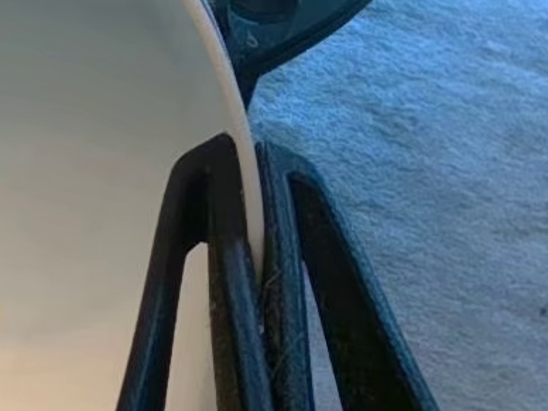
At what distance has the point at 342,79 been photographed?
1.260 meters

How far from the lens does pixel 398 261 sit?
1.051 meters

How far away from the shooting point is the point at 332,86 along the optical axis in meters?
1.248

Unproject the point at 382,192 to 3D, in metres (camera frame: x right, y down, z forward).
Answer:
(0.125, -0.015, 1.127)

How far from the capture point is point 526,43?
136.5cm

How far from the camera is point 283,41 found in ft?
1.959

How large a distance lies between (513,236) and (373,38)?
1.259ft

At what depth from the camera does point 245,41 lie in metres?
0.592

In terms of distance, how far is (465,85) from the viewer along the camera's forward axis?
50.52 inches

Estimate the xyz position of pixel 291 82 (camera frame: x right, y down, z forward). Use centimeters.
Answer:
(1.8, -16.4, 123.3)

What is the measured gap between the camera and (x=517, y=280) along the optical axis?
1062 millimetres

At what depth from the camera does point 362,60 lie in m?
1.295

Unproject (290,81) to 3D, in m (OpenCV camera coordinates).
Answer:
(0.016, -0.166, 1.235)
